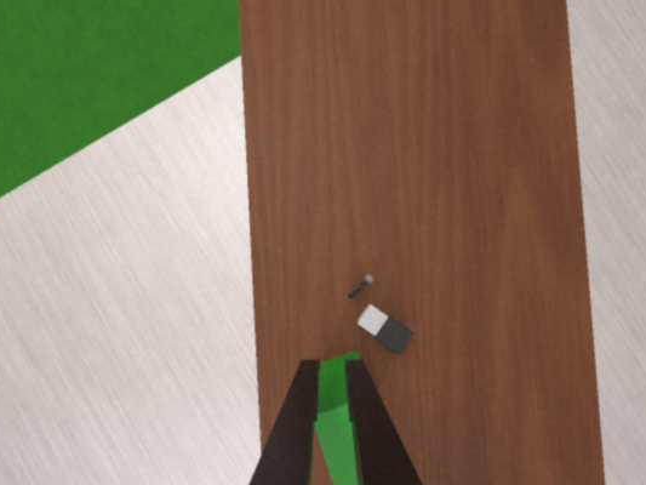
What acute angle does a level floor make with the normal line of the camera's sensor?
approximately 84 deg
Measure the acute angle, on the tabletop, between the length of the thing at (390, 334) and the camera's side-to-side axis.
approximately 35 deg
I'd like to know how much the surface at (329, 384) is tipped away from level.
approximately 90 deg
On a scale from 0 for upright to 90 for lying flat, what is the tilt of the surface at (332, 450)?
approximately 90 deg
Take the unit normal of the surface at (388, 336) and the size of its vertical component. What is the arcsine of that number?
approximately 89 deg
